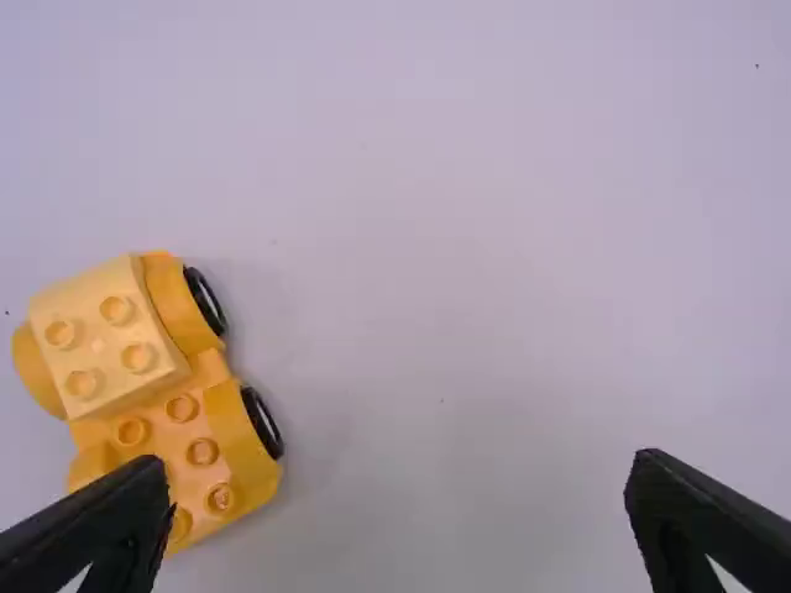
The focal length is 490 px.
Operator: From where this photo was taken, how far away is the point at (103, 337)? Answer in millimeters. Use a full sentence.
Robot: Measured from the camera, the point at (103, 337) is 144 mm away.
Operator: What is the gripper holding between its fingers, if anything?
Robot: The gripper is not holding anything between its fingers.
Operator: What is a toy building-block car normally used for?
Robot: Children's play and building
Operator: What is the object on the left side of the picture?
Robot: It is a yellow-orange toy vehicle made of studded building blocks, with black wheels.
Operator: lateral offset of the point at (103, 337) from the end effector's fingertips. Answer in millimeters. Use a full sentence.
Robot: The lateral offset of the point at (103, 337) from the gripper fingertips is 89 mm left.
